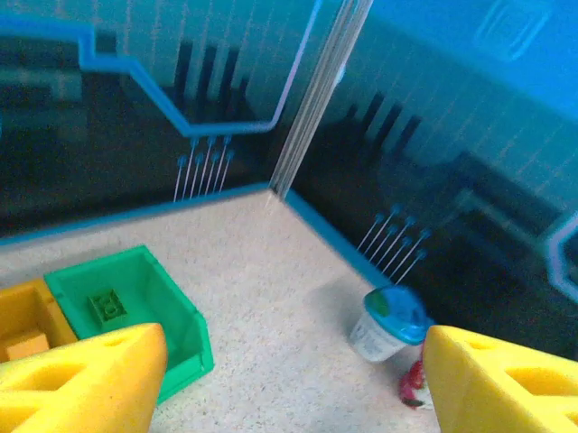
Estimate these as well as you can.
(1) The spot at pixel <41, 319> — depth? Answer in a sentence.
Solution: The spot at pixel <41, 319> is at a depth of 38.8 cm.
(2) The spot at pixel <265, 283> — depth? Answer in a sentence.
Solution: The spot at pixel <265, 283> is at a depth of 60.3 cm.
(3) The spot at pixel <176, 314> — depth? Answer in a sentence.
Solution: The spot at pixel <176, 314> is at a depth of 44.1 cm.
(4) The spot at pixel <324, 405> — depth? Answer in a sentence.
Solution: The spot at pixel <324, 405> is at a depth of 47.1 cm.
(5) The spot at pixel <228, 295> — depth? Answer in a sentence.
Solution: The spot at pixel <228, 295> is at a depth of 55.4 cm.
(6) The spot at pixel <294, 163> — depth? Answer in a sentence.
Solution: The spot at pixel <294, 163> is at a depth of 83.2 cm.
